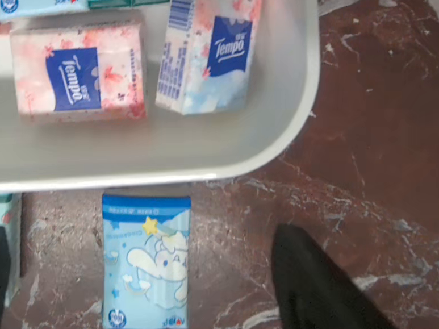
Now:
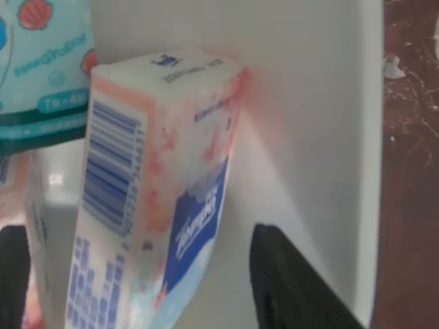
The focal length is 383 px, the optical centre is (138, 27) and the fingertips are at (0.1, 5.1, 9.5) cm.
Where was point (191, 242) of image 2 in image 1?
[227, 58]
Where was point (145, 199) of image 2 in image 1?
[197, 8]
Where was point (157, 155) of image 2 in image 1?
out of view
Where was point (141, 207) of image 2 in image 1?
[196, 12]
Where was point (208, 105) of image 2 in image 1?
out of view
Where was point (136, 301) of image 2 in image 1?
[192, 63]
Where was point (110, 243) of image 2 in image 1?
[180, 37]
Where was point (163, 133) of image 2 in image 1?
out of view
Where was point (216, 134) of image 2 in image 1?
out of view
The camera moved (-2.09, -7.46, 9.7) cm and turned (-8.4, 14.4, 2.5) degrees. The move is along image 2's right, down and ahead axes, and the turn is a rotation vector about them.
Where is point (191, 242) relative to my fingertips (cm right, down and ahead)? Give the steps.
In image 1: (227, 58)
Lens distortion: small
Corrected for the turn = (227, 58) rotated by (8.4, -14.4, -2.5) degrees = (129, 0)
Shift in y = 0 - 242 = -242 px
Pixels from centre = 0 - 27 = -27 px
Depth = (focal length * move down - pixels from centre * move ahead) / shift = (383 * (-7.46) - (-27) * 9.7) / (-242) = (-2857.18 - (-261.9)) / (-242) = -2595.28 / (-242) = 10.7 cm
Right of the camera: about 1.5 cm
Down from the camera: about 5.6 cm
Offset = (right, down, depth) - fingertips = (1.5, 5.6, 10.7) - (0.1, 5.1, 9.5) = (1.4, 0.5, 1.2) cm
Is that point where the fingertips would close? maybe
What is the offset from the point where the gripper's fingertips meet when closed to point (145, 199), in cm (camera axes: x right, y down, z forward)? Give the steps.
In image 1: (197, 8)
Lens distortion: small
Corrected for the turn = (197, 8) rotated by (8.4, -14.4, -2.5) degrees = (98, -50)
Shift in y = -50 - 199 = -249 px
Pixels from centre = -50 - 27 = -77 px
Depth = (focal length * move down - pixels from centre * move ahead) / shift = (383 * (-7.46) - (-77) * 9.7) / (-249) = (-2857.18 - (-746.9)) / (-249) = -2110.28 / (-249) = 8.5 cm
Right of the camera: about 0.1 cm
Down from the camera: about 3.5 cm
Offset = (right, down, depth) - fingertips = (0.1, 3.5, 8.5) - (0.1, 5.1, 9.5) = (0.0, -1.6, -1.0) cm
Is that point where the fingertips would close? no
